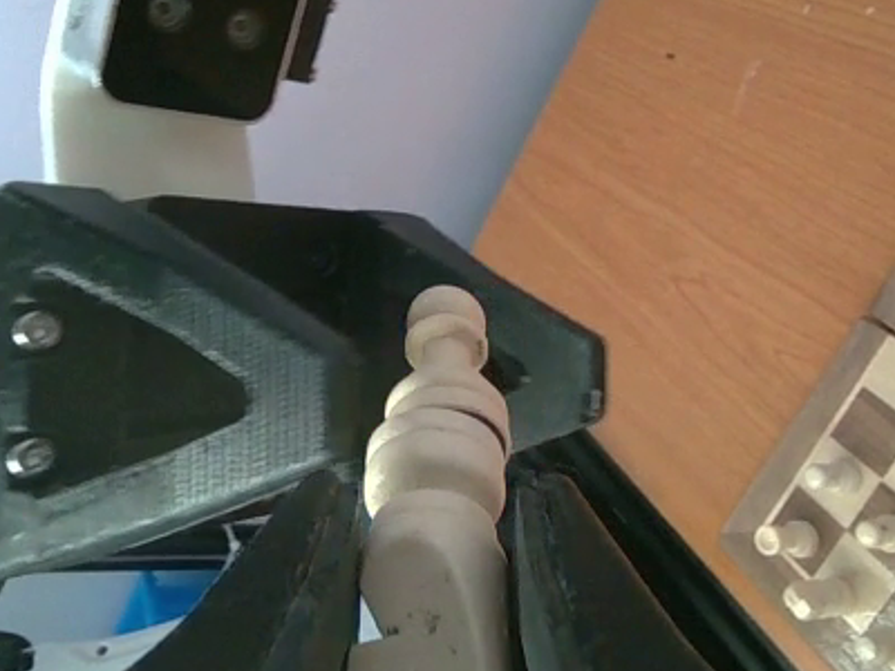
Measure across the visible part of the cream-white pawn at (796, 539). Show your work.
Actual span: about 3.2 cm
Edge pixels: (755, 539), (820, 539)
Span in pixels = 820 - 755 = 65 px
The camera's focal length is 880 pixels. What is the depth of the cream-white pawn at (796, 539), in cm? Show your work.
Depth = focal length * actual span / span in pixels = 880 * 3.2 / 65 = 43.3 cm
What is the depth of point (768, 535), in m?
0.434
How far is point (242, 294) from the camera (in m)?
0.127
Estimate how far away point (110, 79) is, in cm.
17.5
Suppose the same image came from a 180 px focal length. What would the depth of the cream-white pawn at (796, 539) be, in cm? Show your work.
Depth = focal length * actual span / span in pixels = 180 * 3.2 / 65 = 8.9 cm
